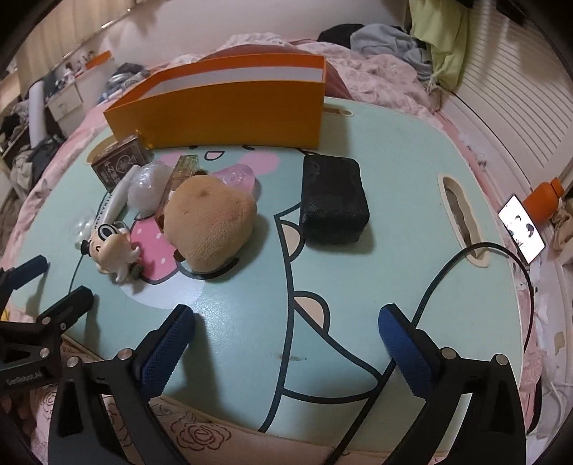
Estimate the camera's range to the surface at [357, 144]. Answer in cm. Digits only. 19.4
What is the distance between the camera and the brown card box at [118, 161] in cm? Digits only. 15.1
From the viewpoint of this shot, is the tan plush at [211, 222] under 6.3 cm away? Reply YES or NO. NO
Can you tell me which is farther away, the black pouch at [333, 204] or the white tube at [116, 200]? white tube
